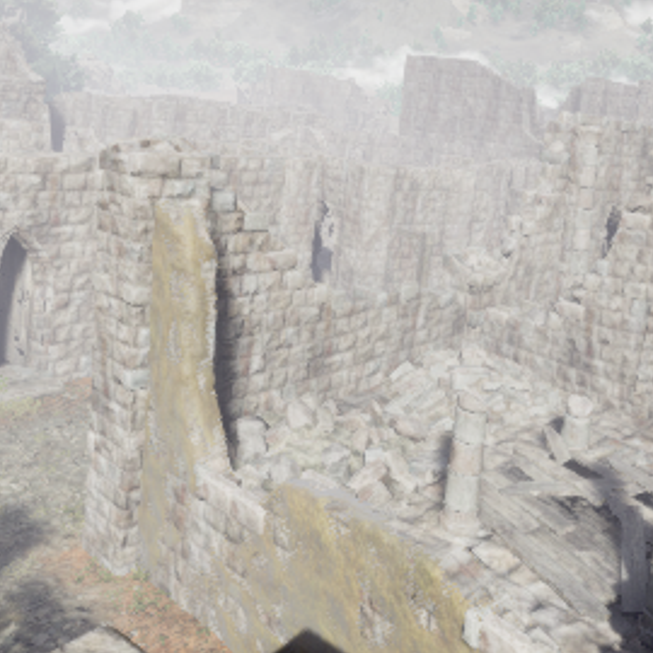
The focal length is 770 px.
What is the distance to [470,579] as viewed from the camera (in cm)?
1004

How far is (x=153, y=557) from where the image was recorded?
594 inches

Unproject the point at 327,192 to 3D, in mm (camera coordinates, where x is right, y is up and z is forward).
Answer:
(122, 5625, 32240)

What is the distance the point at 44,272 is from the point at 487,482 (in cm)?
1392

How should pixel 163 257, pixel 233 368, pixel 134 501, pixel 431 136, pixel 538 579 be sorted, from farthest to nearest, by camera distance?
1. pixel 431 136
2. pixel 233 368
3. pixel 134 501
4. pixel 163 257
5. pixel 538 579

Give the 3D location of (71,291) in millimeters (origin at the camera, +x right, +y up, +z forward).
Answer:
(-6833, 1246, 23697)

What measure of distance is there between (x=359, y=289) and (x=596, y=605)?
9259mm

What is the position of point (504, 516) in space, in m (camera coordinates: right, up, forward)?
(3.12, -3.14, 13.85)

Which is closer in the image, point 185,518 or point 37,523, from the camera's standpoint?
point 185,518

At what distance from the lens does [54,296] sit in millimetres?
23424

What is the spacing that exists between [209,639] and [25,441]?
8.91 metres

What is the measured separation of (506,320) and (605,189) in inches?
293

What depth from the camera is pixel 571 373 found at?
19.2m

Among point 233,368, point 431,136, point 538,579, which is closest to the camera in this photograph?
point 538,579

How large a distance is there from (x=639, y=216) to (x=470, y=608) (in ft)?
35.5

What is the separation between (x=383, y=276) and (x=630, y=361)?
1472cm

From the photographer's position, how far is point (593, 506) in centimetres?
1395

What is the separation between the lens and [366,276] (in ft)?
102

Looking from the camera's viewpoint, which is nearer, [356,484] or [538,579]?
[538,579]

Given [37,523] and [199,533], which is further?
[37,523]

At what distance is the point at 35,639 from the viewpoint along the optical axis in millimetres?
13993

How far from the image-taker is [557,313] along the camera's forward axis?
63.1ft

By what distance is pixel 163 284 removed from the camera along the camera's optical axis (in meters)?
13.9
